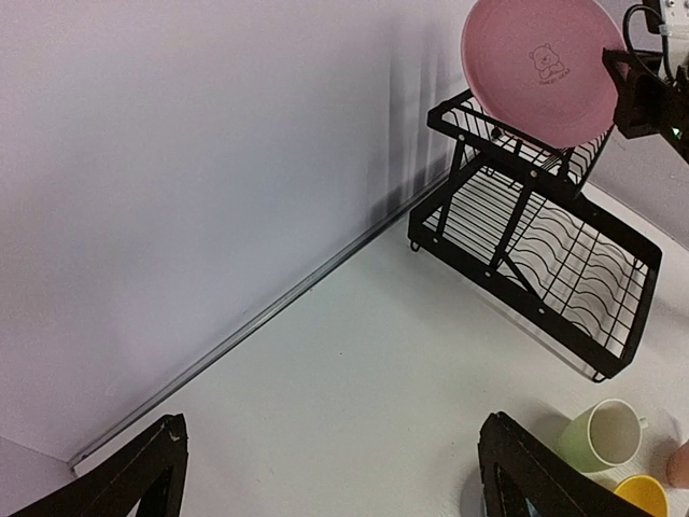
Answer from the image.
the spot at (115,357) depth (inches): 15.4
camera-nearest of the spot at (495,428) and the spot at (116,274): spot at (495,428)
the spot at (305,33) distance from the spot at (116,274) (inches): 12.8
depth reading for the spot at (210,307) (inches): 18.8
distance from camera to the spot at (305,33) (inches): 13.5
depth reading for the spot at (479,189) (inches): 26.6
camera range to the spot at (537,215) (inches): 24.1
